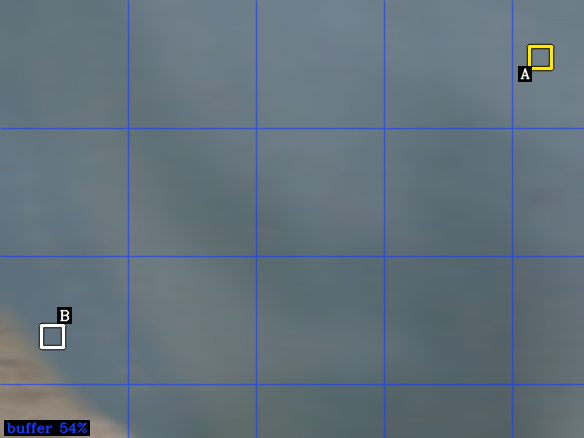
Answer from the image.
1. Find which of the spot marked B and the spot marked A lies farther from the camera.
The spot marked B
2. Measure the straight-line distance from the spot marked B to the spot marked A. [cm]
Approximately 8.7 centimeters
